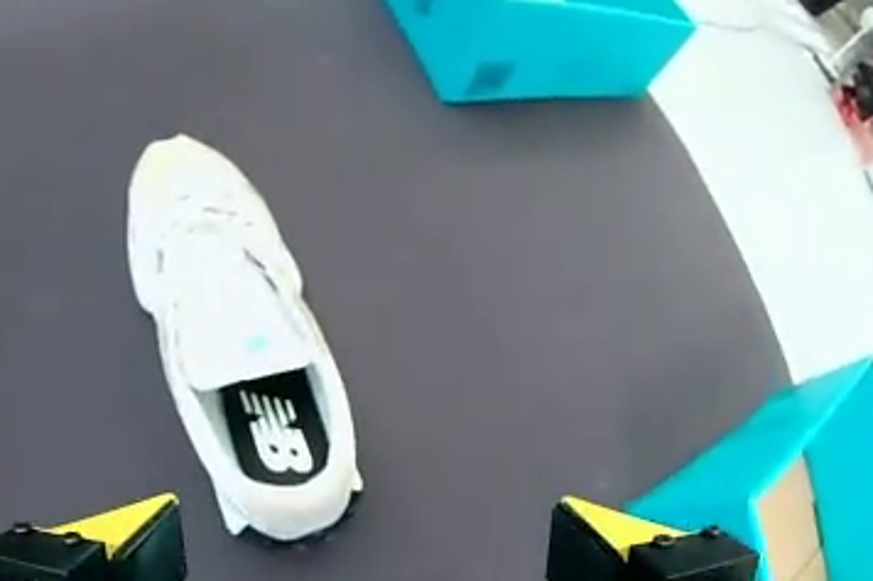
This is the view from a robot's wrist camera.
Does the shoe at (x=251, y=371) measure less than 20 cm from side to side? yes
At what distance from the camera does the small teal box at (x=486, y=45) appear? Round it. 40 cm
Based on this photo, what's the distance between the shoe at (x=251, y=371) and the insole at (x=278, y=432)? Round it. 6 cm
Work out how far the insole at (x=278, y=432) is from the camera's viewpoint. Round it. 30 cm
